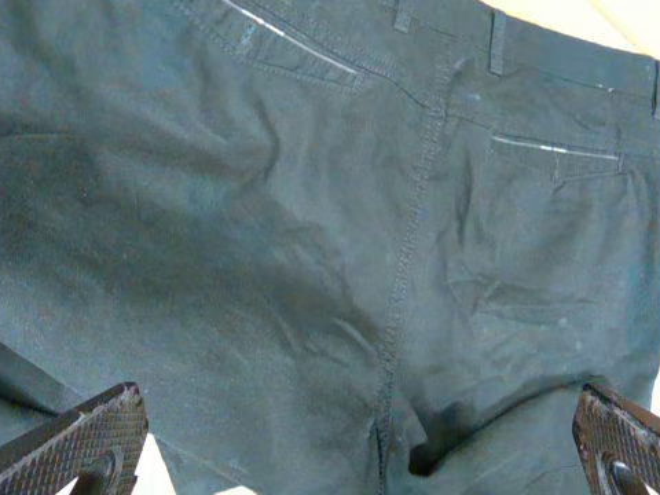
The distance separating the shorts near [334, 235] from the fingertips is 19.8 cm.
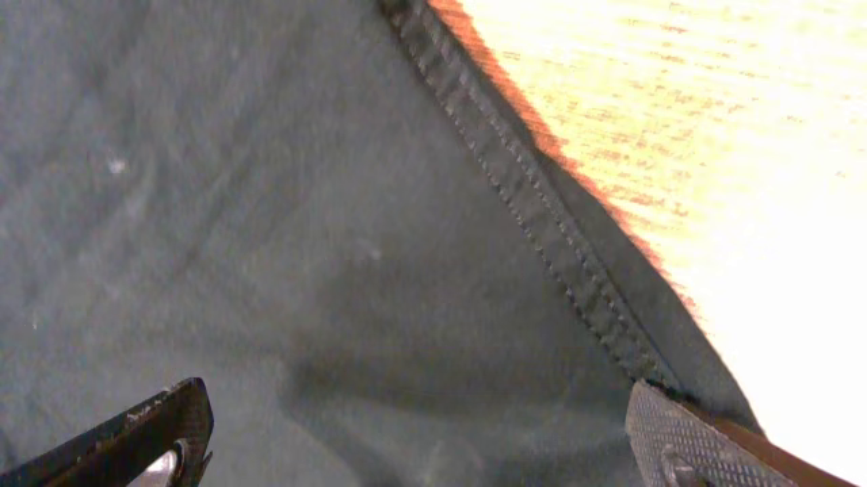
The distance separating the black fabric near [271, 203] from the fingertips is 6.3 cm.
